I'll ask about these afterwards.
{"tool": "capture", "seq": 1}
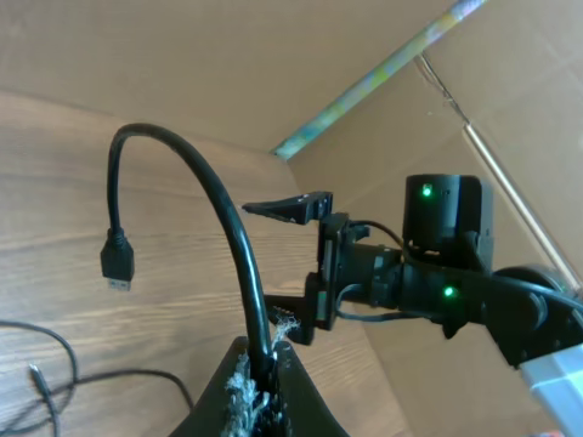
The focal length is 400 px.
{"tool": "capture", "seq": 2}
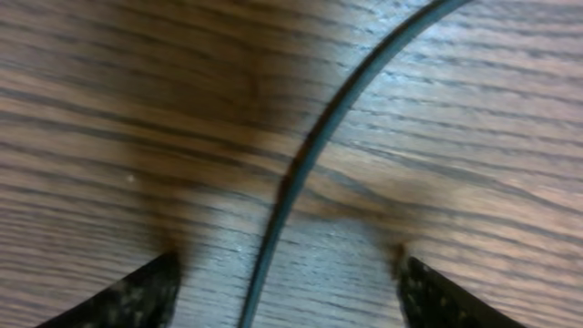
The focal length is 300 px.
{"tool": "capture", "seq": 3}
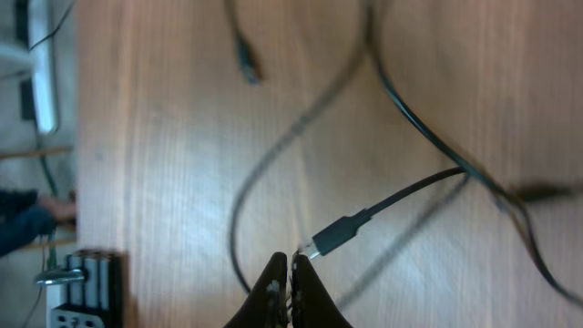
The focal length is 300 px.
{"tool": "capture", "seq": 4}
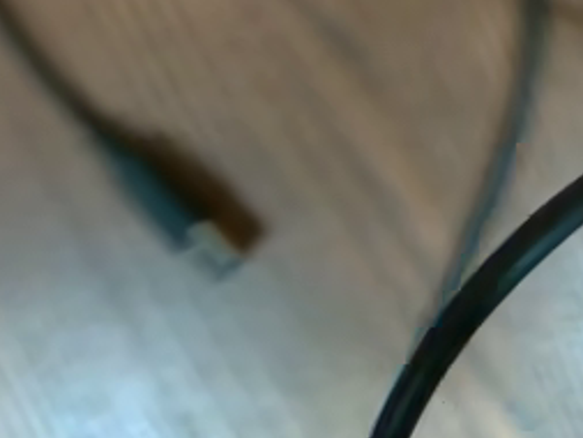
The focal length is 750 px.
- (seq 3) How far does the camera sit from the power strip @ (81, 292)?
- 11.8 inches
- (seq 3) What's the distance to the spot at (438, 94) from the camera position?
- 9.4 inches
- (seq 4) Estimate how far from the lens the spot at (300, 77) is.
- 7.4 inches
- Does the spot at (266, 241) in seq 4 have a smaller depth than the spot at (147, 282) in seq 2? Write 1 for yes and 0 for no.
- 0
